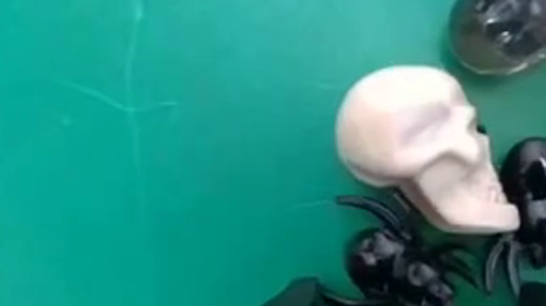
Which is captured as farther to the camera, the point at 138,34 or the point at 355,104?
the point at 138,34

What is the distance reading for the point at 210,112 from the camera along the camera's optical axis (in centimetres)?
11.1

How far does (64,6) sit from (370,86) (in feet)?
0.198

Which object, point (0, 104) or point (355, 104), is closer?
point (355, 104)

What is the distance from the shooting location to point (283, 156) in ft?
0.351

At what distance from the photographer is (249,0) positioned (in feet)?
0.364

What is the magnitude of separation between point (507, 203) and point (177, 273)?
2.32 inches

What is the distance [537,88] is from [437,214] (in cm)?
2.9

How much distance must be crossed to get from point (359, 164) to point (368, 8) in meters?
0.030

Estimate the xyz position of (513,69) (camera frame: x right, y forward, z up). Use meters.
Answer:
(0.040, 0.096, 0.014)

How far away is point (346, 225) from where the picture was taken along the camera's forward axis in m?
0.104

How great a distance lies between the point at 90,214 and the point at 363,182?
50 millimetres

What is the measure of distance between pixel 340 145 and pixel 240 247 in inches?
1.05

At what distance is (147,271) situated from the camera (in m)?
0.111

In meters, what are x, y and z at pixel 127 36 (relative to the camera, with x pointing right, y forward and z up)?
(-0.025, 0.115, 0.021)

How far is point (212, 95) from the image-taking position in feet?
0.364

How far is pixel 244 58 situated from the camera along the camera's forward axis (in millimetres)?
110

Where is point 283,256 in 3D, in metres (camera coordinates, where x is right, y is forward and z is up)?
(0.002, 0.106, -0.018)

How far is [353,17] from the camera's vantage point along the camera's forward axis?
0.349 ft

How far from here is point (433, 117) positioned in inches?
3.54
